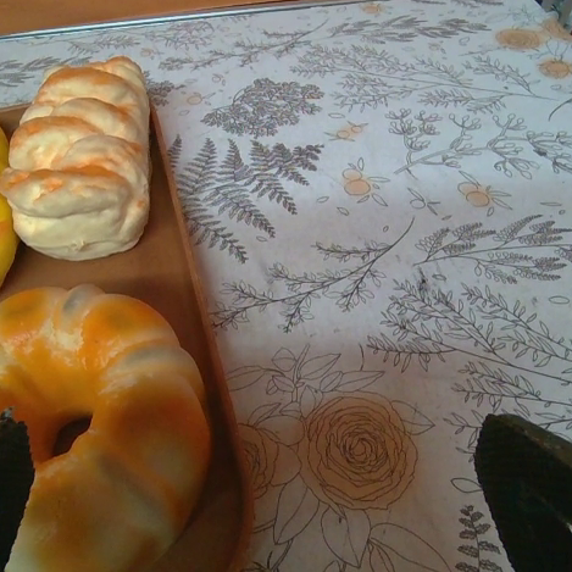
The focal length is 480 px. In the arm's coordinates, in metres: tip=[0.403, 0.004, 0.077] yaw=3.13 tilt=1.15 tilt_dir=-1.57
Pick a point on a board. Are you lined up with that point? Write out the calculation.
Board: at (173, 261)
Spot straight below the gripper: (265, 522)
Offset right in the image ≈ -0.037 m
Offset up in the image ≈ 0.104 m
Image right, in the arm's axes = (cos(yaw), sin(yaw)) = (cos(3.13), sin(3.13)) = (-1.000, 0.012)
Image up, in the arm's axes = (-sin(yaw), cos(yaw)) = (-0.012, -1.000)
Move = offset right × image right + offset up × image up = -0.037 × (-1.000, 0.012) + 0.104 × (-0.012, -1.000) = (0.036, -0.104) m
New position = tip + move = (0.403, 0.004) + (0.036, -0.104) = (0.439, -0.100) m
Length of the move = √(0.036² + (-0.104)²) = 0.110 m
Lined up (within 0.02 m)? 0.110 ≥ 0.02, so no
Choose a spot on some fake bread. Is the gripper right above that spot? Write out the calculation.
Fake bread: at (60, 403)
Spot straight below the gripper: (265, 522)
Offset right in the image ≈ -0.063 m
Offset up in the image ≈ 0.029 m
Image right, in the arm's axes = (cos(yaw), sin(yaw)) = (cos(3.13), sin(3.13)) = (-1.000, 0.012)
Image up, in the arm's axes = (-sin(yaw), cos(yaw)) = (-0.012, -1.000)
Move = offset right × image right + offset up × image up = -0.063 × (-1.000, 0.012) + 0.029 × (-0.012, -1.000) = (0.063, -0.030) m
New position = tip + move = (0.403, 0.004) + (0.063, -0.030) = (0.466, -0.026) m
Length of the move = √(0.063² + (-0.030)²) = 0.070 m
Lined up (within 0.02 m)? 0.070 ≥ 0.02, so no
